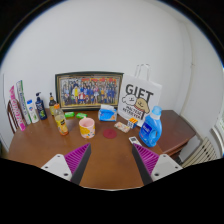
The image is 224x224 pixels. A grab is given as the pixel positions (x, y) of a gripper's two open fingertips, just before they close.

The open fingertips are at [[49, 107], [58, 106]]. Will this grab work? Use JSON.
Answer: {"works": false, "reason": "misses"}

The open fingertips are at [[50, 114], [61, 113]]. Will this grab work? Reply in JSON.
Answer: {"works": false, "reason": "misses"}

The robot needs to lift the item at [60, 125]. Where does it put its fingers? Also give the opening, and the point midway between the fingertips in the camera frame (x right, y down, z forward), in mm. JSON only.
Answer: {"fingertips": [[52, 109], [62, 108]], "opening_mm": 65, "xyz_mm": [-320, -13, 433]}

